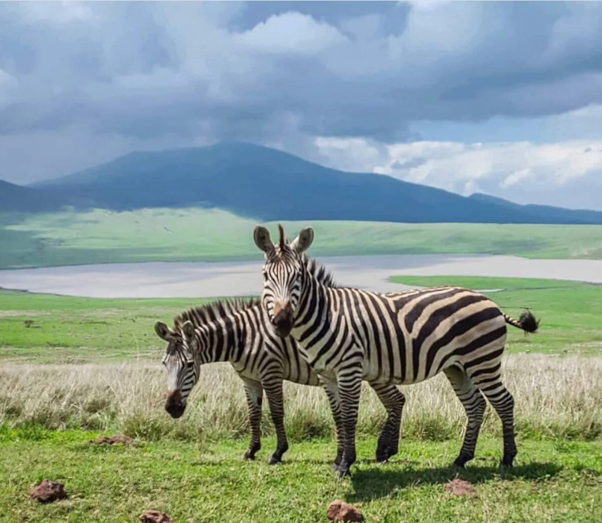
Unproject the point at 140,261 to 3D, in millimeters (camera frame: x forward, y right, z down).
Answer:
(41750, -9840, 18)

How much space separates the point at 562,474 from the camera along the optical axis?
665cm

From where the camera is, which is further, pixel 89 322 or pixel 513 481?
pixel 89 322

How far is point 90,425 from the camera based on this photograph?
1034 cm

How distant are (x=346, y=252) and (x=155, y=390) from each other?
33214mm

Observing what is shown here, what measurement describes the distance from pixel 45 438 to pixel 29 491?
3.42m

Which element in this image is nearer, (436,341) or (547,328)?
(436,341)

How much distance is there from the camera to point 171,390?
7.09m

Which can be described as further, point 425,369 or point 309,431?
point 309,431

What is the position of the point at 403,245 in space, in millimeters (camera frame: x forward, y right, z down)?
(47781, 7155, -1122)

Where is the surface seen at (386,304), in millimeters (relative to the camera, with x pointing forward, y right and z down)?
(7125, 890, 445)

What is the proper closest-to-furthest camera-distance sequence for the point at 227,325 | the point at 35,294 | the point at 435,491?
the point at 435,491
the point at 227,325
the point at 35,294

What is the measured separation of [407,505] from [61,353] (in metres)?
17.0

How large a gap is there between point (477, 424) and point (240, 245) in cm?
4447

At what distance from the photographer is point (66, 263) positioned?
4116 centimetres

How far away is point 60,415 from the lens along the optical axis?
1034 cm

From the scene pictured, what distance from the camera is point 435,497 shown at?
607 centimetres

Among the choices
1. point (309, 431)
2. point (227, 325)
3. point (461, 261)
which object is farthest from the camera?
point (461, 261)

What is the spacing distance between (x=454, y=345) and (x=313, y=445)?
3010mm

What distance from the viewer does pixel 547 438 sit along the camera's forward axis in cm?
907

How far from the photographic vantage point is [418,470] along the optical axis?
7039mm

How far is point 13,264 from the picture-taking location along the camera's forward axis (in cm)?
4016

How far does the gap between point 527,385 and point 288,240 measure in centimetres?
571
